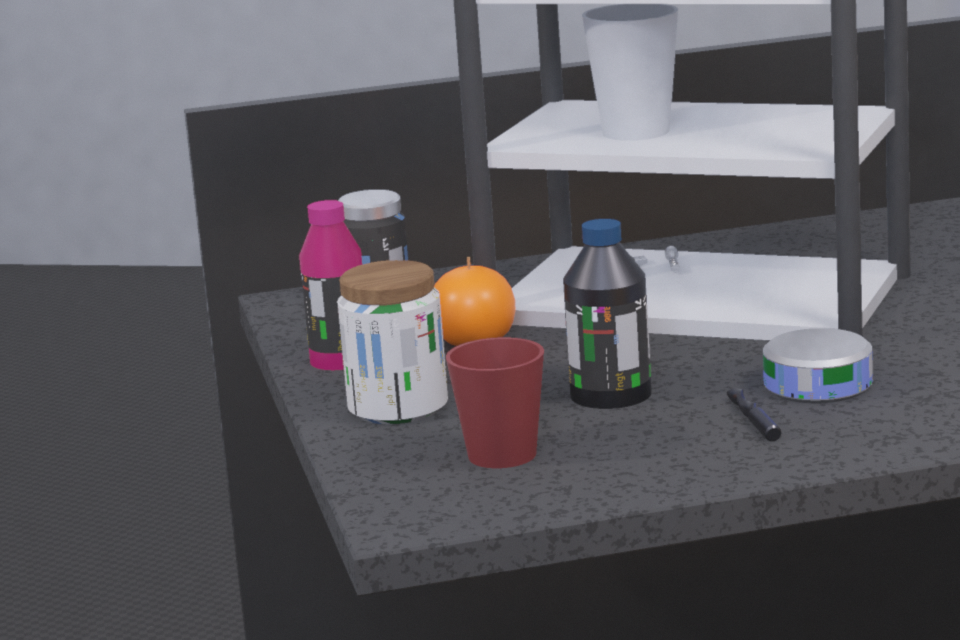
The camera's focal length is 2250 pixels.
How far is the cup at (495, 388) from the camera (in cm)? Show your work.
Actual size ~ 10.0 cm
Edges: (495, 338), (495, 467)
Apparent size = 467 - 338 = 129 px
Distance = focal length * actual size / apparent size = 2250 * 10.0 / 129 = 174.4 cm
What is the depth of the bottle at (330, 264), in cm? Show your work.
Actual size ~ 14.3 cm
Edges: (330, 200), (330, 369)
Apparent size = 369 - 200 = 169 px
Distance = focal length * actual size / apparent size = 2250 * 14.3 / 169 = 190.4 cm
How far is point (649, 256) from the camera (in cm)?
209.0
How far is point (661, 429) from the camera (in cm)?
170.9
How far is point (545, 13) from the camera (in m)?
2.06
